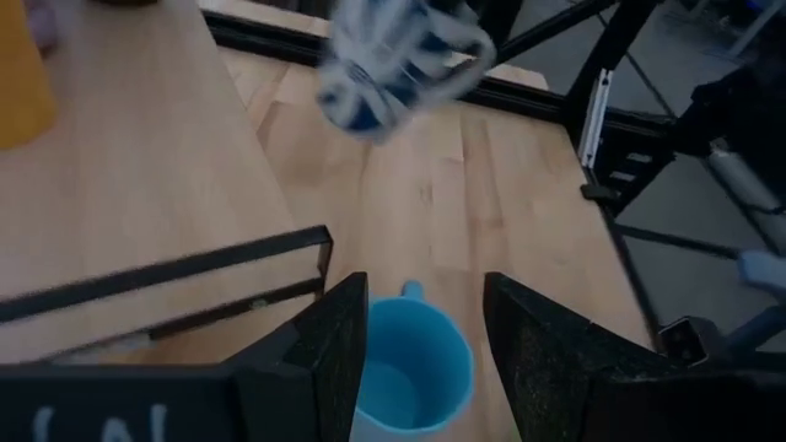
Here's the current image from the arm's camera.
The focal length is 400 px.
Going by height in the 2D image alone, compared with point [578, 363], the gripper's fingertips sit higher.
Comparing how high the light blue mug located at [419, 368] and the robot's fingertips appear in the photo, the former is lower.
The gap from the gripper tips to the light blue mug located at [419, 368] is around 22 cm.
